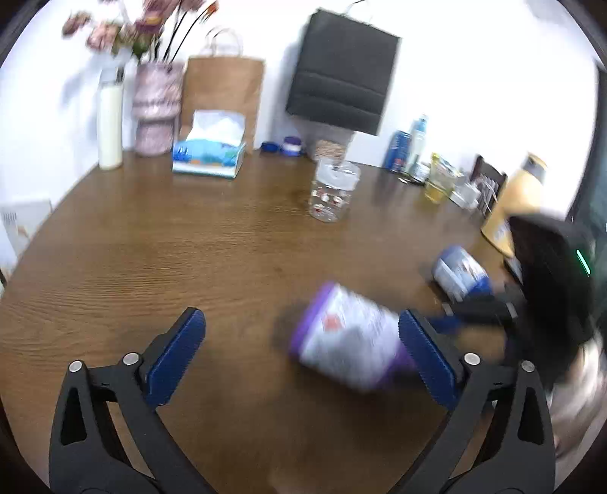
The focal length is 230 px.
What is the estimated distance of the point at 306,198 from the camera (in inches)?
16.73

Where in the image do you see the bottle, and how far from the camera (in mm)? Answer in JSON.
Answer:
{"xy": [349, 342], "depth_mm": 145}

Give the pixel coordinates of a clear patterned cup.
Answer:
[334,193]

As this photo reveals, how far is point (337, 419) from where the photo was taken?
0.138 m

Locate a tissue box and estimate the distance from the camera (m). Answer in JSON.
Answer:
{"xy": [209, 155], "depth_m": 0.385}

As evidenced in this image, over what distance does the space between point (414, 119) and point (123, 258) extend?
3.086ft

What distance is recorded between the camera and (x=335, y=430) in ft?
0.426

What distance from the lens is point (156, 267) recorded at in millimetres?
212

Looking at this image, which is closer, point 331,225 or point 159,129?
point 331,225

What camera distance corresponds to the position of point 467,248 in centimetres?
44.8

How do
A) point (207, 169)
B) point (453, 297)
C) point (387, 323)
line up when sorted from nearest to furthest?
1. point (387, 323)
2. point (453, 297)
3. point (207, 169)

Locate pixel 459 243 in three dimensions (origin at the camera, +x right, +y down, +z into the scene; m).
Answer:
(0.367, 0.003, 0.454)

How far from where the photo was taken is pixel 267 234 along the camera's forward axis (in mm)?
306

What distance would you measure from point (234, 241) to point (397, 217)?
1.131 ft

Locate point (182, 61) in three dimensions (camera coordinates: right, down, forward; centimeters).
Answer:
(-27.8, -41.9, 36.8)

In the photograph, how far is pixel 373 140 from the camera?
2.443 feet

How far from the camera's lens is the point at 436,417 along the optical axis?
0.462 ft

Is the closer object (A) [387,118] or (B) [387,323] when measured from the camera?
(B) [387,323]

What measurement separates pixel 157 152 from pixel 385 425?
25.05 inches

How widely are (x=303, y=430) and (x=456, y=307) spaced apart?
16.2cm
